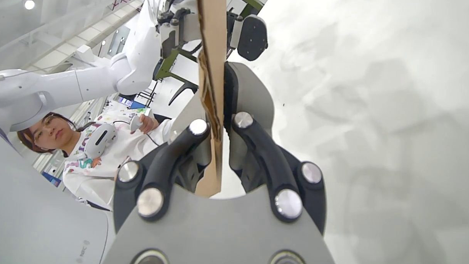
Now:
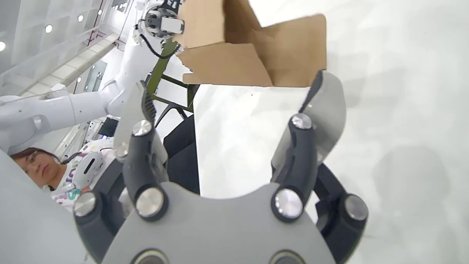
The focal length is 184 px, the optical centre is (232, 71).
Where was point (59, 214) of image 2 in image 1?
[60, 198]
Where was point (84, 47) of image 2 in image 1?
[109, 11]
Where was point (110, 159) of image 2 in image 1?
[123, 132]
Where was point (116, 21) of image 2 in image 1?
out of view
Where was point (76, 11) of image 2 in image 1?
out of view
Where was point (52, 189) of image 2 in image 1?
[65, 154]
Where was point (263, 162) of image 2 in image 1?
hidden
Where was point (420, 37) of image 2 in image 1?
out of view
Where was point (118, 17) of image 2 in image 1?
out of view
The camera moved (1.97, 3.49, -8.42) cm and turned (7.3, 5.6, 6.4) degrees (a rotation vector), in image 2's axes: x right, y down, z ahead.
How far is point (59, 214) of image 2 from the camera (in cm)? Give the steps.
Match in image 1: (60, 198)
Lens distortion: too large to triangulate
Estimated depth ≈ 34.1 cm
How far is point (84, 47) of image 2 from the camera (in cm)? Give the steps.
Match in image 1: (109, 11)
Lens distortion: too large to triangulate
Estimated depth ≈ 516.9 cm
